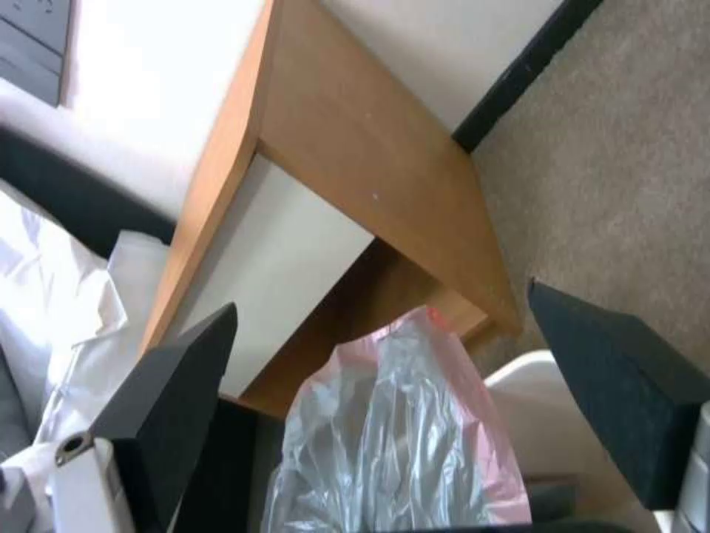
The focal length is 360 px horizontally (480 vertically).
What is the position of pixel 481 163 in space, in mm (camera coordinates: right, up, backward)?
(245, 152, -708)

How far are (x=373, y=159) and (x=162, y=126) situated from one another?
1.490 feet

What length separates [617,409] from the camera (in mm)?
83

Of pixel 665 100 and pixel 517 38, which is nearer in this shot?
pixel 665 100

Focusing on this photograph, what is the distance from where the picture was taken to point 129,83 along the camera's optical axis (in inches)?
24.42

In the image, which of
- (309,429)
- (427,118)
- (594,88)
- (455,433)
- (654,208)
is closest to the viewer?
(455,433)

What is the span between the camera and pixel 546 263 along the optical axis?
54.4cm

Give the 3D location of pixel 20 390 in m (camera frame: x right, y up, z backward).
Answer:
(-0.586, -0.162, -0.619)

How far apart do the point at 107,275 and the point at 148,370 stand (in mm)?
671

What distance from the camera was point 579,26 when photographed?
599 mm

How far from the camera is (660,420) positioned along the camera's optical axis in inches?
2.81

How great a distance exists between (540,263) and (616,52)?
0.873 ft

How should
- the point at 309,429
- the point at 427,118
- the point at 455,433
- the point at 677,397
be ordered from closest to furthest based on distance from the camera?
the point at 677,397 → the point at 455,433 → the point at 309,429 → the point at 427,118

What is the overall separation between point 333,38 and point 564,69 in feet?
1.30

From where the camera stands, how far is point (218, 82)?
628 mm

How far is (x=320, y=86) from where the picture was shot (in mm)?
441

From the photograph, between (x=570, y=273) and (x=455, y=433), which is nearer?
(x=455, y=433)

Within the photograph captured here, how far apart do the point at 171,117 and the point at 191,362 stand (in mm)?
680

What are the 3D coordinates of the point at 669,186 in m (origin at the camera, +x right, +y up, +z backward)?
(0.387, 0.074, -0.441)

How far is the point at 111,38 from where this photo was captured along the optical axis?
22.75 inches

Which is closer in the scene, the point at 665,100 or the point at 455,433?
the point at 455,433

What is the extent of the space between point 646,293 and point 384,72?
1.470ft

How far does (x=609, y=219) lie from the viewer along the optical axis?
1.598 ft
